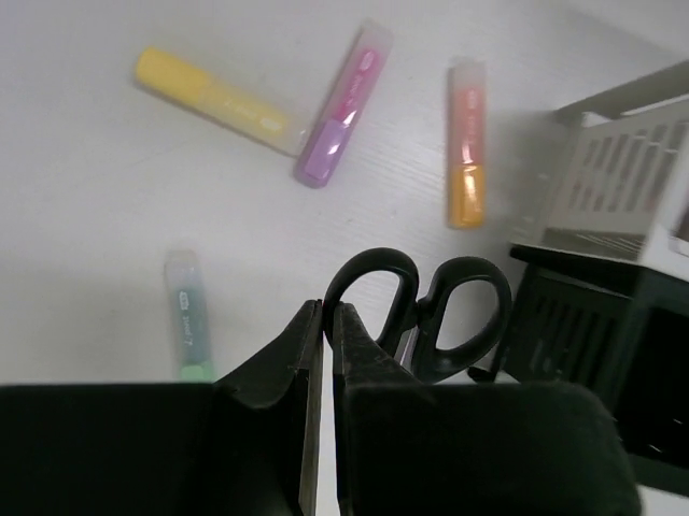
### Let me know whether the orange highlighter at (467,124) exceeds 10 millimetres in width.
Yep.

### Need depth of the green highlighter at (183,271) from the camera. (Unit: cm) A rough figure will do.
~29 centimetres.

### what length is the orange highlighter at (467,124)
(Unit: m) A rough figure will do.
~0.12 metres.

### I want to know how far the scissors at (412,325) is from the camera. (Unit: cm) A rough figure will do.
~15 centimetres.

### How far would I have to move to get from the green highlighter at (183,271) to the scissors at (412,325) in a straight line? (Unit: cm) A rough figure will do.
~20 centimetres.

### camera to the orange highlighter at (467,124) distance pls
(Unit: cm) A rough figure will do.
~30 centimetres.

